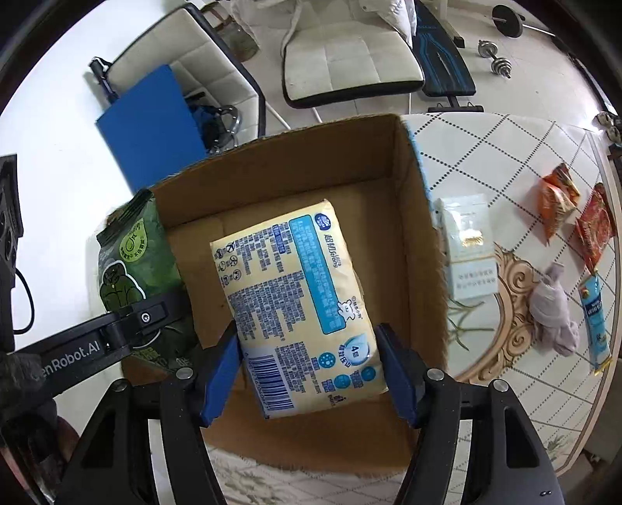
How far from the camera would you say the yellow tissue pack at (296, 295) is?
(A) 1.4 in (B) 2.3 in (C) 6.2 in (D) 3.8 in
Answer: D
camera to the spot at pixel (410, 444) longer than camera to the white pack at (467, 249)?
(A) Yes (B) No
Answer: B
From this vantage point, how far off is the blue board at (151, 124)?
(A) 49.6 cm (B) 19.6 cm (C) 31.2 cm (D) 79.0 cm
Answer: A
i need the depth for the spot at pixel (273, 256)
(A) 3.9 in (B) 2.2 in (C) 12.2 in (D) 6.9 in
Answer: A
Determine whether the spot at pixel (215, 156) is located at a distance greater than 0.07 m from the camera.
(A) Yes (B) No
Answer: A
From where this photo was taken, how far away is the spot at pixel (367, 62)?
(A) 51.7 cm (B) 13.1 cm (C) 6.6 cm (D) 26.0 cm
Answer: A
